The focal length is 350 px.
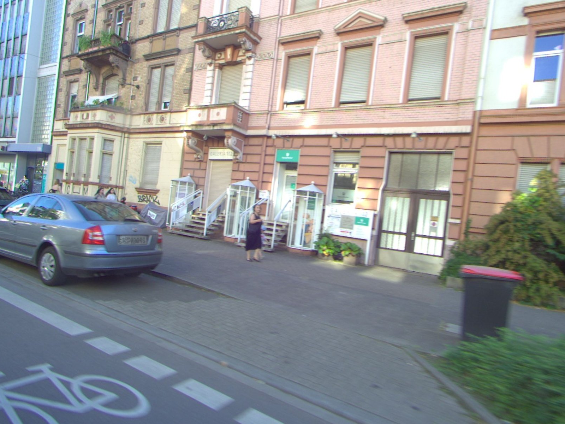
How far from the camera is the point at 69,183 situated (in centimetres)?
1937

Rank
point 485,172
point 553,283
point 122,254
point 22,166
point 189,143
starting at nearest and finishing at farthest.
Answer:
point 122,254
point 553,283
point 485,172
point 189,143
point 22,166

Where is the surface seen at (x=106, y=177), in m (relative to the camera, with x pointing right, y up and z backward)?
(-9.40, 1.76, -18.54)

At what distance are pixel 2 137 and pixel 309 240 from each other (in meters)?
27.3

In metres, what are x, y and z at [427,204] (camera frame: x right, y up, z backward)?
(4.68, 0.24, -11.36)

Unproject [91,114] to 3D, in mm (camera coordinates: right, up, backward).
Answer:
(-10211, 5011, -18658)

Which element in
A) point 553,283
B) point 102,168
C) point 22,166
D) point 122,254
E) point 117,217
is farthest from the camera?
point 22,166

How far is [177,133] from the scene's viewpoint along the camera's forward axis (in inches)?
662

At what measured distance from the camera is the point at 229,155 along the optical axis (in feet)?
49.7

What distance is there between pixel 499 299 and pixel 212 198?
12795 mm

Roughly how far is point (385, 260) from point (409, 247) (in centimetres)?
86

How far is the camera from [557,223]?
8028 mm

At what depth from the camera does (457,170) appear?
10.7 metres

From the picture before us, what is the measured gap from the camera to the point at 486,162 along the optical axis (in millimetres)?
10337

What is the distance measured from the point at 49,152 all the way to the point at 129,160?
8490 mm

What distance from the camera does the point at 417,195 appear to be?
11.5m

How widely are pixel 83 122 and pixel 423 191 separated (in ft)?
58.1

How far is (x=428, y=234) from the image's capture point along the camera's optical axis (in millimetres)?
11352

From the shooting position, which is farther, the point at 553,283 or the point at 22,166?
the point at 22,166

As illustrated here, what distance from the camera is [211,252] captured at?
1060 centimetres

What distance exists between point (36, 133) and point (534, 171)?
99.6 feet

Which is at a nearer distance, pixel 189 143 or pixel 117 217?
pixel 117 217

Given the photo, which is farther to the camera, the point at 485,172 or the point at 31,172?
the point at 31,172
